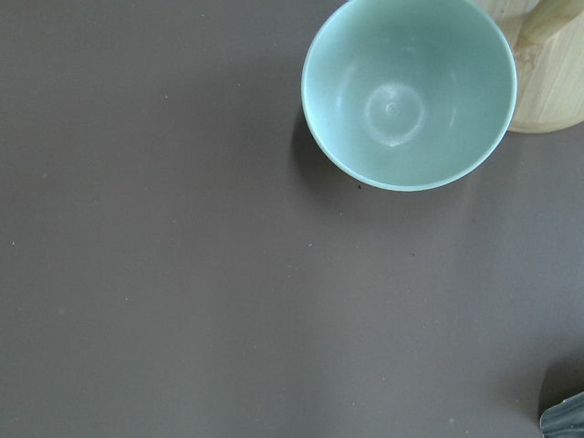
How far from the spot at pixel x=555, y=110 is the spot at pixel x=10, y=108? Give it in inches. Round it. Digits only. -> 17
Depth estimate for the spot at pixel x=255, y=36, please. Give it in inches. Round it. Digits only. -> 13
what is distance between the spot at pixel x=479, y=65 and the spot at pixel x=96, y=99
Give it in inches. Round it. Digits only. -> 11
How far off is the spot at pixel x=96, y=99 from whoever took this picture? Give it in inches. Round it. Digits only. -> 13
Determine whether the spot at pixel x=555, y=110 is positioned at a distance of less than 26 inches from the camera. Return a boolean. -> True
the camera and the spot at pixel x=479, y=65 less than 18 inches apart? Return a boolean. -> True
